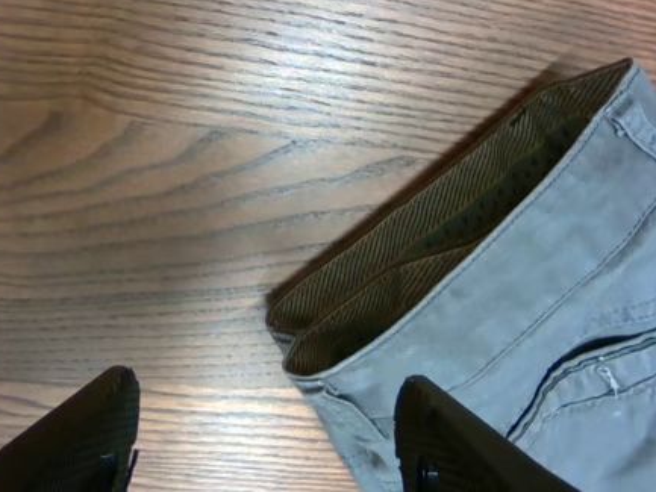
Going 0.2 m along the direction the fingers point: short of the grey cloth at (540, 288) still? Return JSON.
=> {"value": false}
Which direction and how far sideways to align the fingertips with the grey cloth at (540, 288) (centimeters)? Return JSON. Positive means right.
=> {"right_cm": 12.1}
